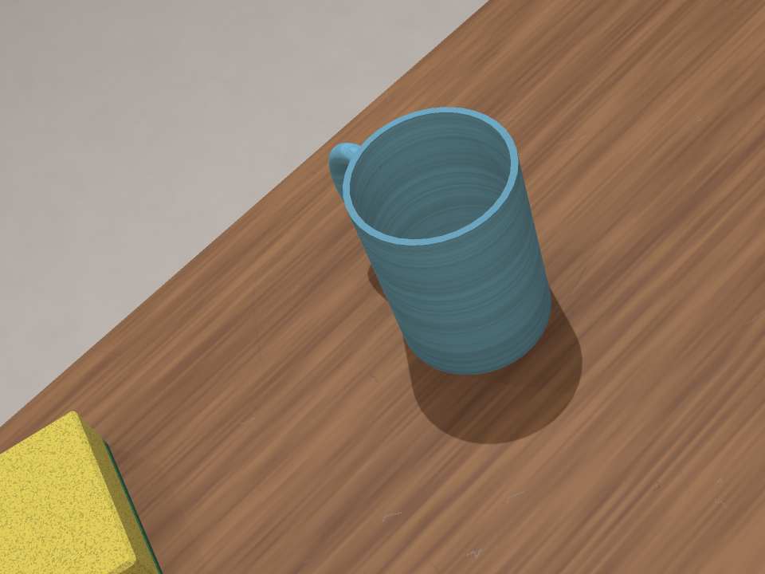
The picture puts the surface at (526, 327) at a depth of four hundred eighty-eight millimetres.
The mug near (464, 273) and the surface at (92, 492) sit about one hundred eighty-nine millimetres from each other.
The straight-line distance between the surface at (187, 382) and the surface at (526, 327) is one hundred seventy-two millimetres.
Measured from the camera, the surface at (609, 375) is four hundred eighty-three millimetres away.
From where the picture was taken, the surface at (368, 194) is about four hundred seventy-four millimetres away.
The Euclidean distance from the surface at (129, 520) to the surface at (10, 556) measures fifty-one millimetres.
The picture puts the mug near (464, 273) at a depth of four hundred forty millimetres.
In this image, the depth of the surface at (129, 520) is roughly four hundred eighty-one millimetres.
